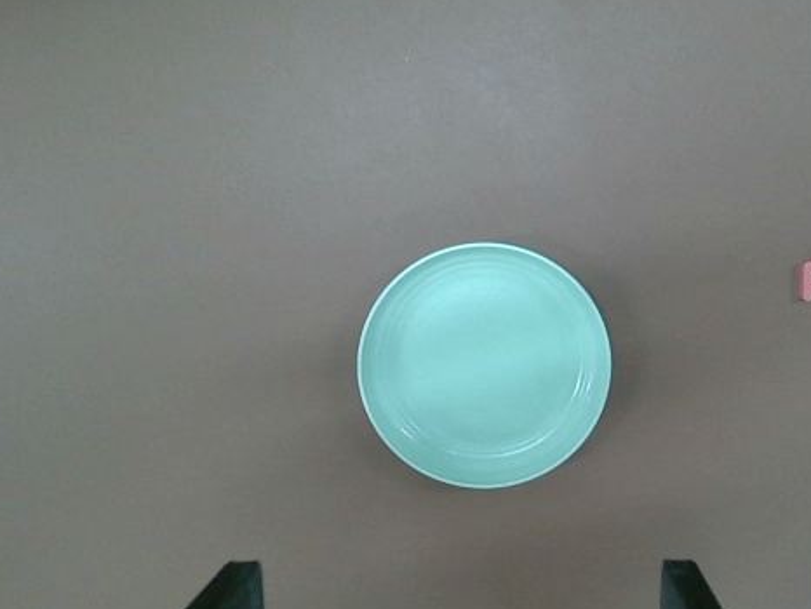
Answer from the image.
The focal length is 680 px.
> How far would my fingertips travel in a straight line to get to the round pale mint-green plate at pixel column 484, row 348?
15.1 inches
